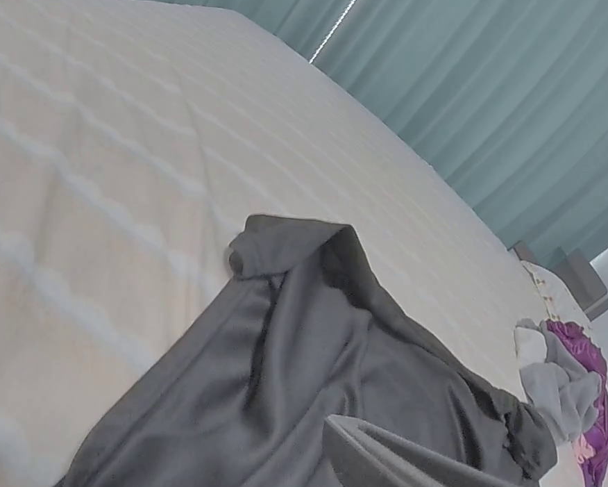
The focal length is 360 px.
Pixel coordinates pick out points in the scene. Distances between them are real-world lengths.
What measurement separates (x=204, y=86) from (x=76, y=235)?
0.354 metres

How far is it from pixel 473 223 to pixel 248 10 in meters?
1.226

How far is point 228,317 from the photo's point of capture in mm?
220

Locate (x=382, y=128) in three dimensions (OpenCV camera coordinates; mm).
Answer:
(272, -370, 1217)

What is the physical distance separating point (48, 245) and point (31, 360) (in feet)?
0.231

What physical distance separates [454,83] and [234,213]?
60.12 inches

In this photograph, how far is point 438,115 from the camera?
1.577 metres

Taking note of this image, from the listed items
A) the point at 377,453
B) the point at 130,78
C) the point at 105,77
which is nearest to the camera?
the point at 377,453

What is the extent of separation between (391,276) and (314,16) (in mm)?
1378

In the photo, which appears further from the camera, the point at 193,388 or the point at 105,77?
the point at 105,77

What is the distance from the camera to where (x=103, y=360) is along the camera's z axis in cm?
15.3

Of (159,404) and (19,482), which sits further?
(159,404)

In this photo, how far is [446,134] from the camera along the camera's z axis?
5.287ft

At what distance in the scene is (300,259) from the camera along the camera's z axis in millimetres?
278

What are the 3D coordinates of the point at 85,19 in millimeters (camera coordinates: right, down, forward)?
(-278, -326, 390)

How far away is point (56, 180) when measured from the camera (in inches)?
7.65

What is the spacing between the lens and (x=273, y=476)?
0.173 metres

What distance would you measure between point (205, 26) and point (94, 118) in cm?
63.1

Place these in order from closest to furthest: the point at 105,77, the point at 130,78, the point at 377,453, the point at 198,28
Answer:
the point at 377,453, the point at 105,77, the point at 130,78, the point at 198,28

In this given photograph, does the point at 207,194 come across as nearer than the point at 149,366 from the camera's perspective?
No

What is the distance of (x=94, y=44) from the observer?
0.355 m

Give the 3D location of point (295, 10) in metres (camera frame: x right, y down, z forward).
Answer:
(0.028, -0.981, 1.419)

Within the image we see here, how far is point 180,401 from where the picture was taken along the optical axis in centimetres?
16.4
